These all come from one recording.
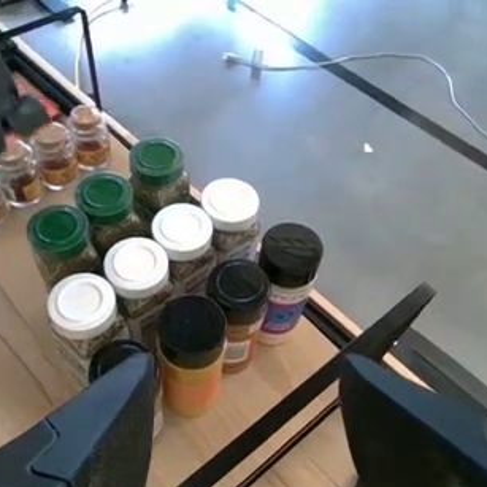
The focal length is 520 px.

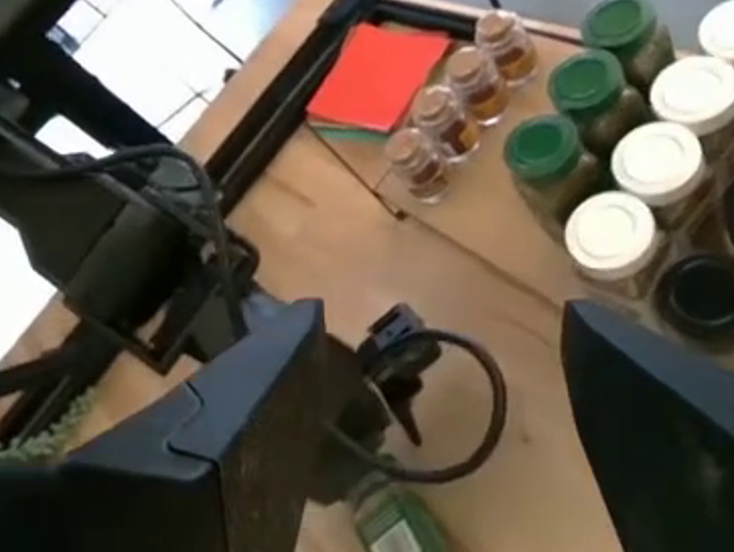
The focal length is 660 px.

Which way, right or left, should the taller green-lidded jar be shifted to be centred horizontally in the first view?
right

